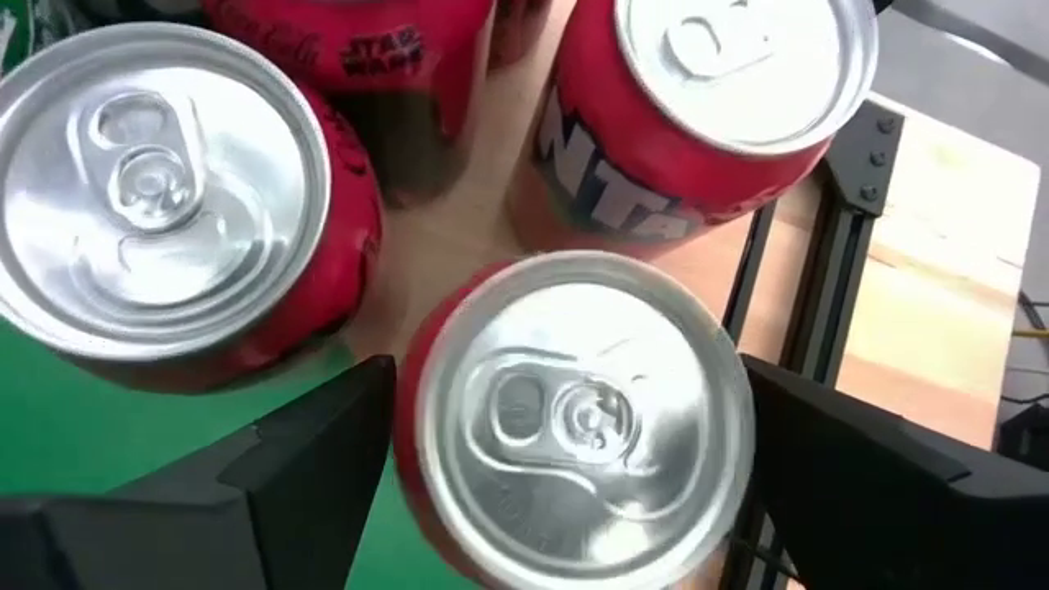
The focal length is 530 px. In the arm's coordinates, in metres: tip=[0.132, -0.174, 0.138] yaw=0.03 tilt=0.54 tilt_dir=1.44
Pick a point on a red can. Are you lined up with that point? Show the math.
Red can: pixel (572, 408)
Where the gripper would land: (573, 383)
Offset right in the image ≈ -0.004 m
Offset up in the image ≈ -0.004 m
Image right, in the arm's axes = (cos(yaw), sin(yaw)) = (cos(0.03), sin(0.03)) = (1.000, 0.030)
Image up, in the arm's axes = (-sin(yaw), cos(yaw)) = (-0.030, 1.000)
Move = offset right * image right + offset up * image up = -0.004 * (1.000, 0.030) + (-0.004) * (-0.030, 1.000) = (-0.004, -0.004) m
New position = tip + move = (0.132, -0.174) + (-0.004, -0.004) = (0.128, -0.178) m
Distance to move = sqrt((-0.004)^2 + (-0.004)^2) = 0.006 m
Lined up (within 0.02 m)? 0.006 < 0.02, so yes
